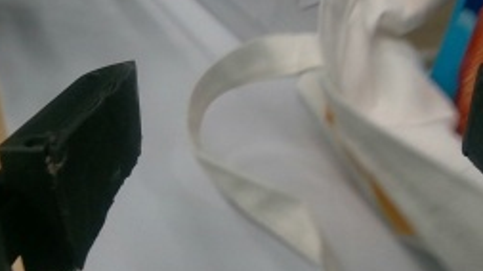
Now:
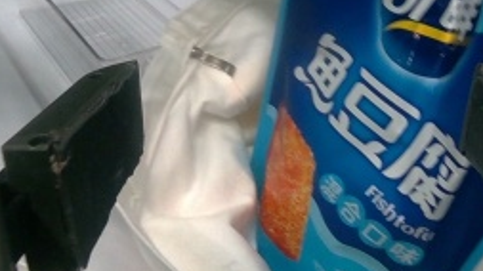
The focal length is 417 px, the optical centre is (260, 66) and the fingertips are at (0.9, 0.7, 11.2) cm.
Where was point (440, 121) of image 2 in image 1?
out of view
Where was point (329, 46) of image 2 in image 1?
out of view
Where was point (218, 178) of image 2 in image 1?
[409, 91]
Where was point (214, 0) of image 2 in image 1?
out of view
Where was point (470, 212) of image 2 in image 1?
out of view
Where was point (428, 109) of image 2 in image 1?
out of view
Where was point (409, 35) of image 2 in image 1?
out of view
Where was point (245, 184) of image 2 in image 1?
[439, 99]
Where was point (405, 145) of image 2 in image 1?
out of view
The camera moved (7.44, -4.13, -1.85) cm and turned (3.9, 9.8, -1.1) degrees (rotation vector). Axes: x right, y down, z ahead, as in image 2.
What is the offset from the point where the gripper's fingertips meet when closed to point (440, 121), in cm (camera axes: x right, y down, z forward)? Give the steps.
In image 1: out of view, so can't triangulate
Estimated depth ~ 17.7 cm
Right of the camera = (x - centre x) * depth / focal length = (440 - 260) * 17.7 / 417 = 7.6 cm
Down from the camera = (y - centre y) * depth / focal length = (121 - 66) * 17.7 / 417 = 2.3 cm
Offset = (right, down, depth) - fingertips = (7.6, 2.3, 17.7) - (0.9, 0.7, 11.2) = (6.7, 1.6, 6.5) cm
Between the fingers? no
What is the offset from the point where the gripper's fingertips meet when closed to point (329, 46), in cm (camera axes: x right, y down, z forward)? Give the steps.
In image 1: out of view, so can't triangulate
Estimated depth ~ 23.2 cm
Right of the camera = (x - centre x) * depth / focal length = (329 - 260) * 23.2 / 417 = 3.8 cm
Down from the camera = (y - centre y) * depth / focal length = (46 - 66) * 23.2 / 417 = -1.1 cm
Offset = (right, down, depth) - fingertips = (3.8, -1.1, 23.2) - (0.9, 0.7, 11.2) = (2.9, -1.8, 12.0) cm
Between the fingers? no
